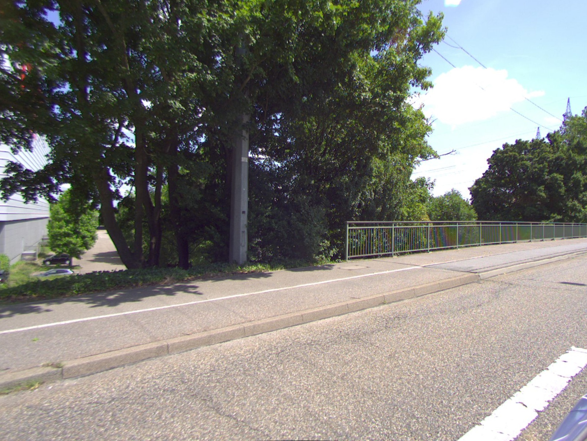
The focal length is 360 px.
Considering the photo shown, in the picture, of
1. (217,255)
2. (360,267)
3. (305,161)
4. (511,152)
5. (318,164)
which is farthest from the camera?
(511,152)

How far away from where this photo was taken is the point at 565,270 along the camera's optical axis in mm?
10531

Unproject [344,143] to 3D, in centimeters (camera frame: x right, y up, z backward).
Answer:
(201, 291, -1433)

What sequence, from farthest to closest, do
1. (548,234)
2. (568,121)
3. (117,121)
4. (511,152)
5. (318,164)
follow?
(568,121) > (511,152) > (548,234) > (318,164) > (117,121)

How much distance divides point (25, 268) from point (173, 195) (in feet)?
157

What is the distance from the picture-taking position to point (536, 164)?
39.4 metres

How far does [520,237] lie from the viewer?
20.8m

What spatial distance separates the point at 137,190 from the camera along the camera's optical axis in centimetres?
1027

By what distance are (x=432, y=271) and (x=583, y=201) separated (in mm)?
39958

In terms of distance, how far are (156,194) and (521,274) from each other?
10795 mm

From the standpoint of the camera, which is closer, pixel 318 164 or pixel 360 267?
pixel 360 267

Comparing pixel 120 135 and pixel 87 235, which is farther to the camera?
pixel 87 235

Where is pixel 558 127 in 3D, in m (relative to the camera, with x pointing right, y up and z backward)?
(36.21, 12.15, -48.82)

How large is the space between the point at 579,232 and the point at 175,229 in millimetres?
32402

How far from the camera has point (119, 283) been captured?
24.0 ft

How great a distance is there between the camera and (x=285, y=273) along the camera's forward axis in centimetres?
883

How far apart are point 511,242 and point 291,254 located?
15011mm

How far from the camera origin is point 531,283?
8381mm

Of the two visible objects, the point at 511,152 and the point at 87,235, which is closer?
the point at 511,152

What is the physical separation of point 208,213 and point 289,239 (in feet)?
8.04

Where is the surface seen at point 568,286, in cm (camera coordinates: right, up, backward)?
(621, -142, -809)

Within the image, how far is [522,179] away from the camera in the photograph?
43.2 meters

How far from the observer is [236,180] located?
10.1 metres
